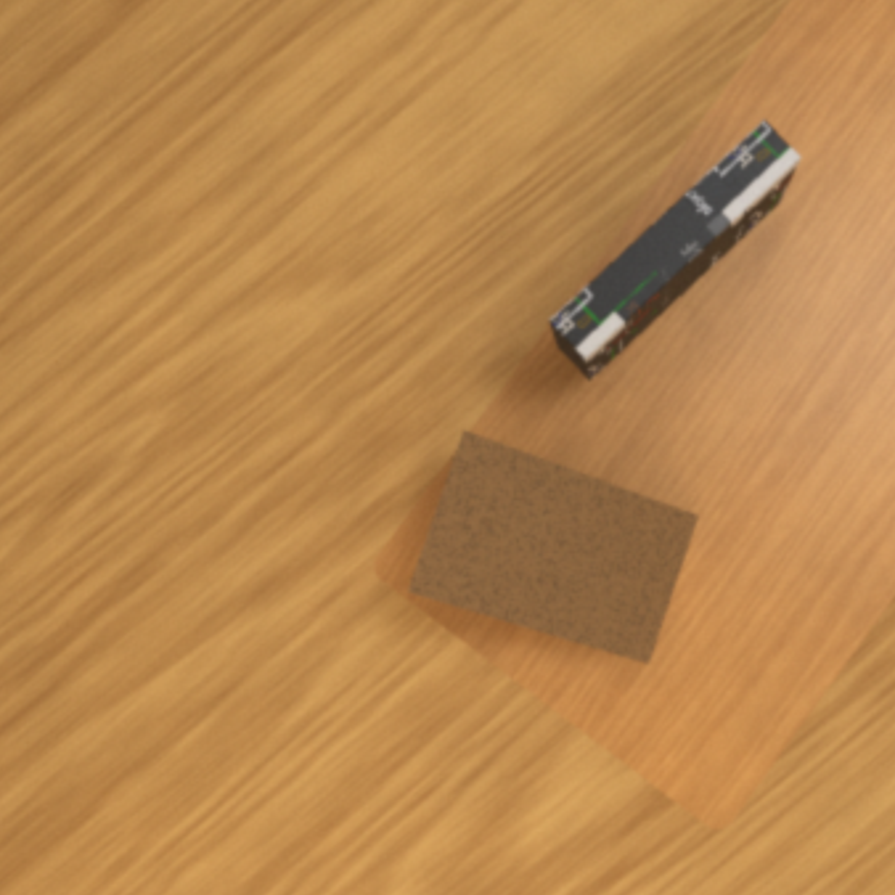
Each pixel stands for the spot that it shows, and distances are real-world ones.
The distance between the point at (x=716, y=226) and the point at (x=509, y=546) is 227 mm.
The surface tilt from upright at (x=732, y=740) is 90°.
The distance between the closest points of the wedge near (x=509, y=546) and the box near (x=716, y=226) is 60 mm.
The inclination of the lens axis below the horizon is 82°.
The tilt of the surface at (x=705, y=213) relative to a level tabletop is 0°.
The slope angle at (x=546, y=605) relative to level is 31°.
